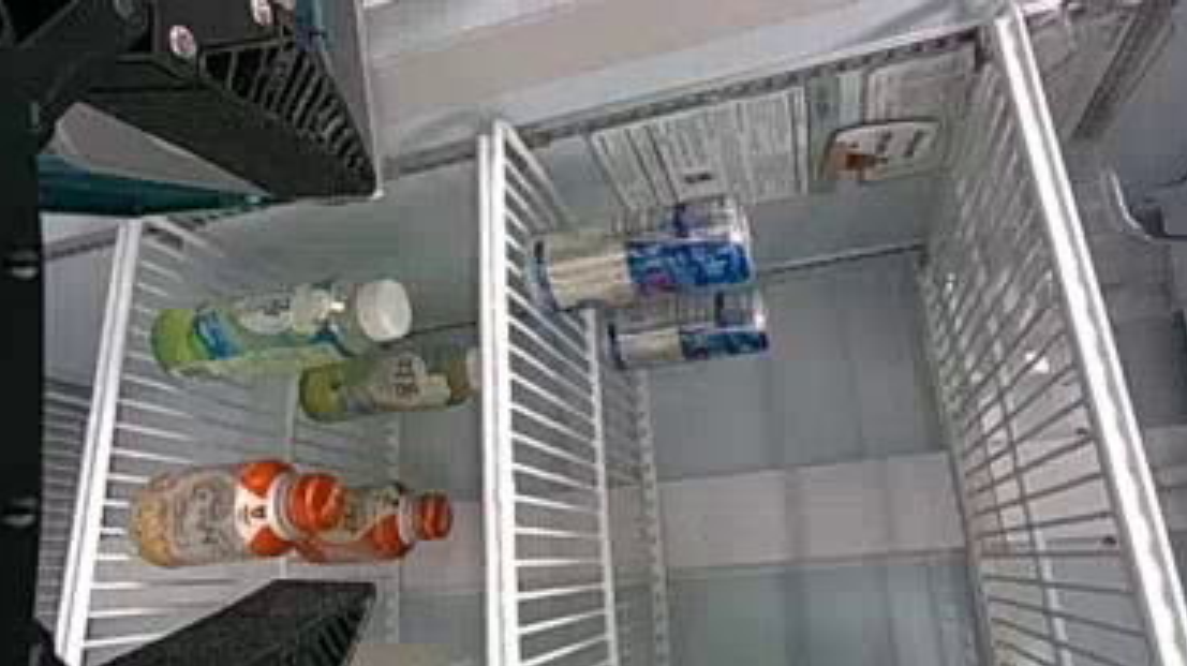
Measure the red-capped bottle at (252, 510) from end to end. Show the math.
Physical size ≈ 13.4 cm
Edges: (131, 523), (343, 501)
Size in pixels = √((343 − 131)² + (523 − 501)²) = 213 px
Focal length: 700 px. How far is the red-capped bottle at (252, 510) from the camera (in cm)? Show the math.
Depth = focal length × physical size / size in pixels = 700 × 13.4 / 213 = 44.0 cm
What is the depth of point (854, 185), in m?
0.538
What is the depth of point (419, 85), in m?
0.407
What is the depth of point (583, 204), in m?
0.542
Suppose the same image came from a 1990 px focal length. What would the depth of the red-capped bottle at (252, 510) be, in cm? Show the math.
Depth = focal length × physical size / size in pixels = 1990 × 13.4 / 213 = 125.2 cm
